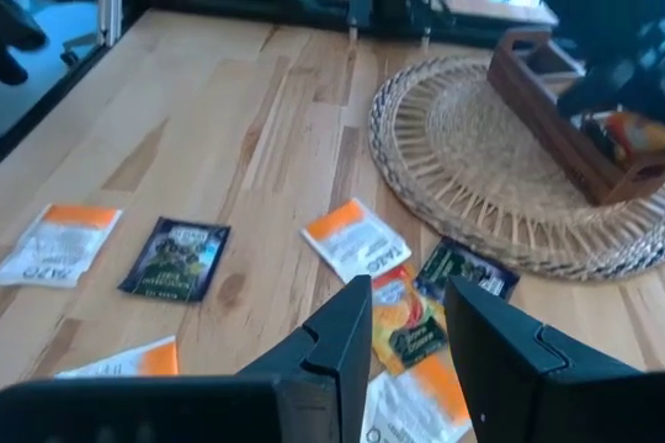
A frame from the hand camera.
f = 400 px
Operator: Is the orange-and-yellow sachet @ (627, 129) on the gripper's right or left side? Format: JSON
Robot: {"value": "right"}
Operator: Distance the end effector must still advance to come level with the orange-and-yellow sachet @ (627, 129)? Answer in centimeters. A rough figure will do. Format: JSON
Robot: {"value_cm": 28}
